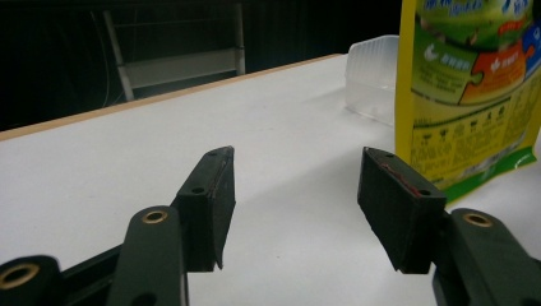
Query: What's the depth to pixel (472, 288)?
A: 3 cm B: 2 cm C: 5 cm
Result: C
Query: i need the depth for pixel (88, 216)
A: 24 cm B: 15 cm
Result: A
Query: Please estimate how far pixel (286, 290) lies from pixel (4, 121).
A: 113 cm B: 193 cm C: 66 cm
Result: B
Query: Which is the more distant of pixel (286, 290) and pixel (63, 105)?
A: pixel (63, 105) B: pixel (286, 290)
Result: A
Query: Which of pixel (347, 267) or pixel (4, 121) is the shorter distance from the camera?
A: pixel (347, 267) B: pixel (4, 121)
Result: A
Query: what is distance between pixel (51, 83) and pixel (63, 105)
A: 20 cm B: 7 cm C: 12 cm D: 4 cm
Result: C
